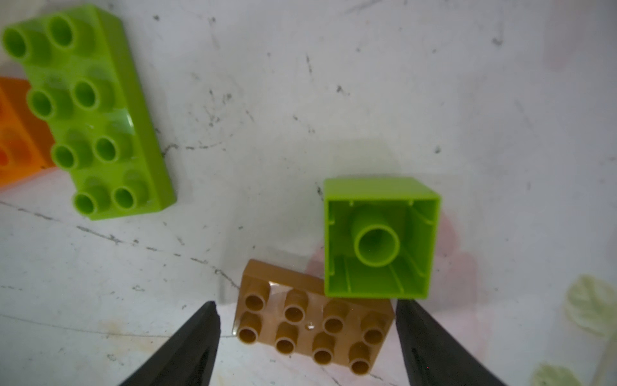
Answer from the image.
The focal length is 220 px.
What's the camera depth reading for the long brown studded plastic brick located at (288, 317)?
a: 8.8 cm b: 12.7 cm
a
